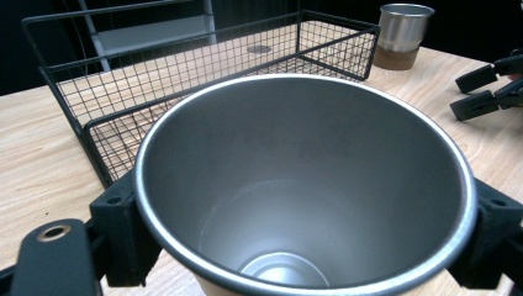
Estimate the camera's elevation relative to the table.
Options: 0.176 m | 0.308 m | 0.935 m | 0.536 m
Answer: 0.176 m
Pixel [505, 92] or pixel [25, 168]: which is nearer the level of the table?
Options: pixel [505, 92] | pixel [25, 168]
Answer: pixel [25, 168]
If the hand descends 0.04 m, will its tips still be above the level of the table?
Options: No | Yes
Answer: Yes
